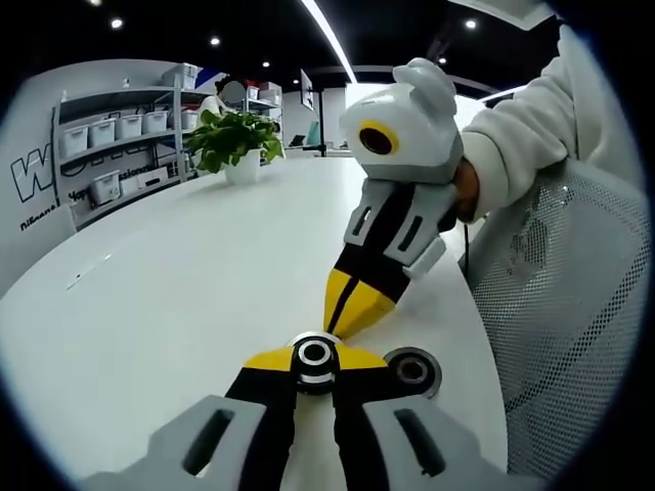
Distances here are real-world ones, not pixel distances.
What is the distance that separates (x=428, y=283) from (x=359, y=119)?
17.7 centimetres

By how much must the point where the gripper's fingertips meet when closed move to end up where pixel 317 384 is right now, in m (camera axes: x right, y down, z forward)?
(-0.006, 0.021, -0.005)

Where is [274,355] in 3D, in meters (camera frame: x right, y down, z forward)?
(-0.024, 0.052, 0.096)

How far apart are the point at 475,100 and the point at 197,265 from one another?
6.54m

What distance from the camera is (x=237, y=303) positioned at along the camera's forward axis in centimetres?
19.1

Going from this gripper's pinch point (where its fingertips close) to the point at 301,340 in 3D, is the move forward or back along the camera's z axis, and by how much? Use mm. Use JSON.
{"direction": "forward", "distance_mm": 20}

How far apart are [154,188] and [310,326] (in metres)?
2.44

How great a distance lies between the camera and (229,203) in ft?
1.69

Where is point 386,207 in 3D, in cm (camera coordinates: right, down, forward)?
(4.8, -3.2, 15.8)

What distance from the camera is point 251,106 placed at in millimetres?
3320

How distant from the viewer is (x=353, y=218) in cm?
17.4

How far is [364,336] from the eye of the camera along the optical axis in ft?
0.52

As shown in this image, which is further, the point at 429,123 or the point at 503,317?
the point at 503,317

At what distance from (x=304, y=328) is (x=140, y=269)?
27.1 centimetres

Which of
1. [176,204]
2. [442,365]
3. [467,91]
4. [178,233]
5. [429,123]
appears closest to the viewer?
[429,123]

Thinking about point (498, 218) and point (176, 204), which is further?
point (176, 204)

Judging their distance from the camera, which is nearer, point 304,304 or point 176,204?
point 304,304

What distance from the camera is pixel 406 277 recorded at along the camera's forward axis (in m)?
0.13

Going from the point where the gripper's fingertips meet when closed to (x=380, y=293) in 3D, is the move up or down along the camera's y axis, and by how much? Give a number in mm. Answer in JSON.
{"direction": "up", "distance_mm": 32}

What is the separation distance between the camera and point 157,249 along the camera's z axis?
0.30 metres

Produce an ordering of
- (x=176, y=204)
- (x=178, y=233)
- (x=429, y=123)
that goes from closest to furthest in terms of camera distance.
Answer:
(x=429, y=123) < (x=178, y=233) < (x=176, y=204)

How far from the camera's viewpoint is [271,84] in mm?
3534

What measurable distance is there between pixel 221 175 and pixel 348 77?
16.711 feet

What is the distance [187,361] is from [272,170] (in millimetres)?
1069

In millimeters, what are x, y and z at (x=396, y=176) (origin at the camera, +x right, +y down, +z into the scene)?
(55, -54, 148)

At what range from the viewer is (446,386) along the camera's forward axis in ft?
0.35

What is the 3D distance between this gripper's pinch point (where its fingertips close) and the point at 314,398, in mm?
36
